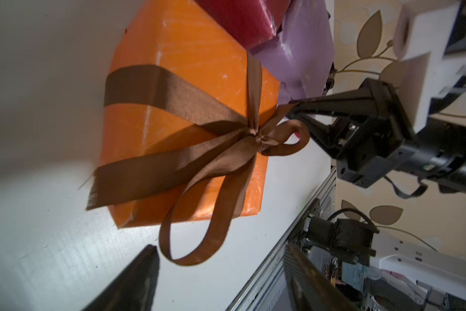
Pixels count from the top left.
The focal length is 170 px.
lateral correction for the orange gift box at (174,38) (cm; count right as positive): -3
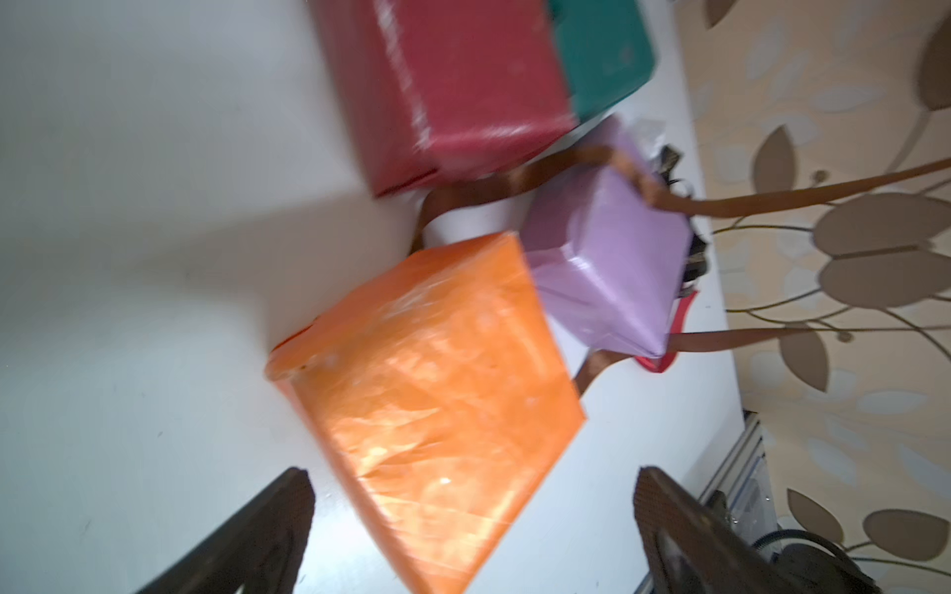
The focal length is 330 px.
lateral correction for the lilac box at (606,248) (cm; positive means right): +10
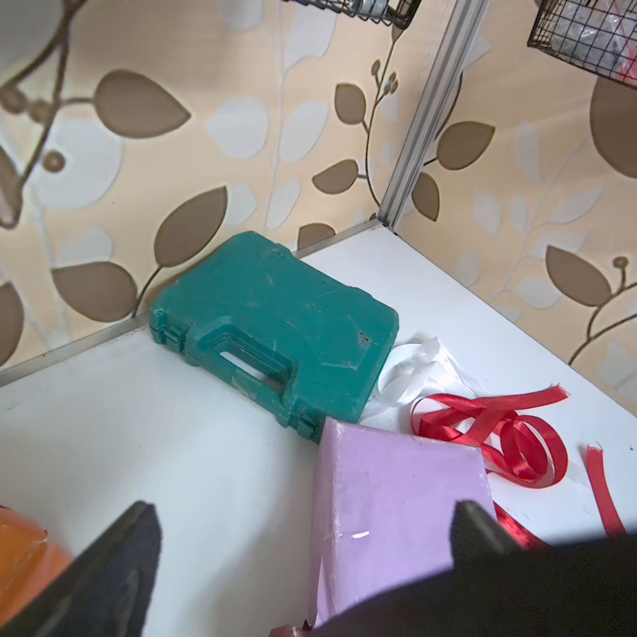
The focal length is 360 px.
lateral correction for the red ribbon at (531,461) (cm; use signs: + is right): +25
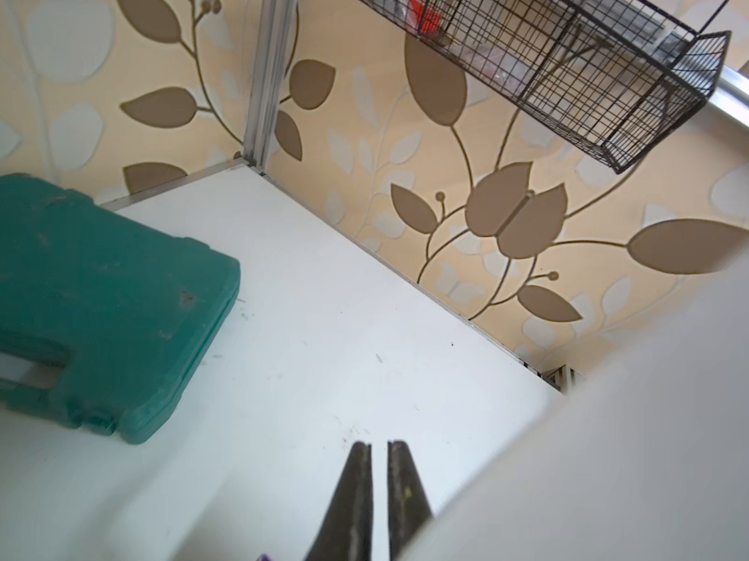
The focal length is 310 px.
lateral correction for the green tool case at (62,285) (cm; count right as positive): -28
